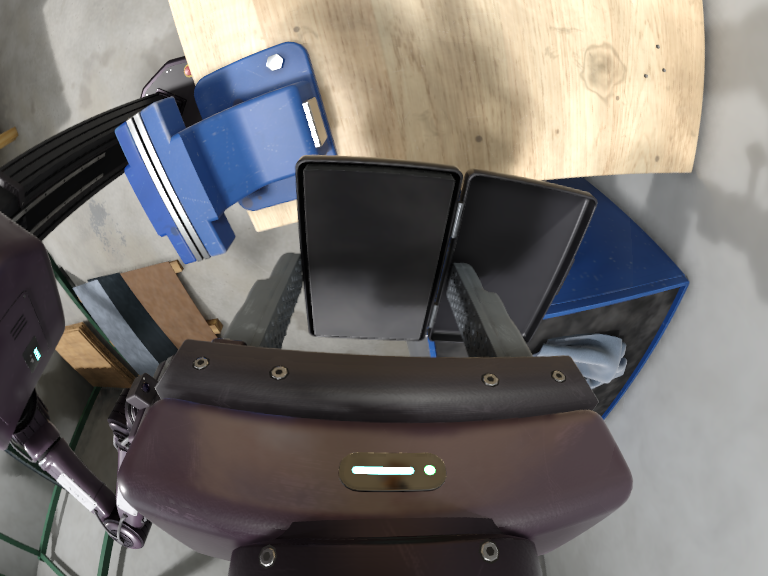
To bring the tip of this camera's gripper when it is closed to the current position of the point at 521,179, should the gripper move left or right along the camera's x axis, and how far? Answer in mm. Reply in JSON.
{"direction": "right", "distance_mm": 66}

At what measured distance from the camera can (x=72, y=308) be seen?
1.745m

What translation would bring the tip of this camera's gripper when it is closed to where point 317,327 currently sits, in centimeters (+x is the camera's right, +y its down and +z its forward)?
(-3.5, 3.0, 1.9)

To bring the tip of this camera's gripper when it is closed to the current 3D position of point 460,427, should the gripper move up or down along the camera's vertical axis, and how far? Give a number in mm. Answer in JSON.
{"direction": "down", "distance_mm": 36}

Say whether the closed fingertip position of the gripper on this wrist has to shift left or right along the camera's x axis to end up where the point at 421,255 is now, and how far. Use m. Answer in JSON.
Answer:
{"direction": "right", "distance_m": 0.022}

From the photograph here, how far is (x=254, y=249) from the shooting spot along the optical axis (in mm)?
1462

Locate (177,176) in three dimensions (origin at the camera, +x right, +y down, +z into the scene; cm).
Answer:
(-16.0, -8.7, 20.0)

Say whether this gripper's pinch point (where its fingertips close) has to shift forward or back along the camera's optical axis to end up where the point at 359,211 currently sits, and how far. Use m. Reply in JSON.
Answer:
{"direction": "back", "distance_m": 0.028}

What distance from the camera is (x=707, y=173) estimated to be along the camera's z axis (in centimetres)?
26.7

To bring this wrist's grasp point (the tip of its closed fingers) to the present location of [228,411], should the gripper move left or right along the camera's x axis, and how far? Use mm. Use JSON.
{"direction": "left", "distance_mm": 29}

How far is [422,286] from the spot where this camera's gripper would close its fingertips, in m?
0.025

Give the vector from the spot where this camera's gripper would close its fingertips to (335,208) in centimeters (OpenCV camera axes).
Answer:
(-1.7, -2.8, -2.9)

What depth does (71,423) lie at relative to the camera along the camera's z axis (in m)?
2.158

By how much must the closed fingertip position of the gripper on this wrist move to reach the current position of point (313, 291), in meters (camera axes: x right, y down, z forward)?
(-0.033, 0.009, 0.001)

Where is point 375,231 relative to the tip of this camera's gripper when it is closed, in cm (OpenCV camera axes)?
(0.0, -1.9, -2.1)

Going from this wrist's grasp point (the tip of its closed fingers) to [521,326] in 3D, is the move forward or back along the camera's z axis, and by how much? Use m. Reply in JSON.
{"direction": "forward", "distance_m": 0.034}

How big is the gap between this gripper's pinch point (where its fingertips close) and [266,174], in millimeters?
165

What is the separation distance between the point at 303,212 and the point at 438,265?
73mm

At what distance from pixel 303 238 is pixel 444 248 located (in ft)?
0.226

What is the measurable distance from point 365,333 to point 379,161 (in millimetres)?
102
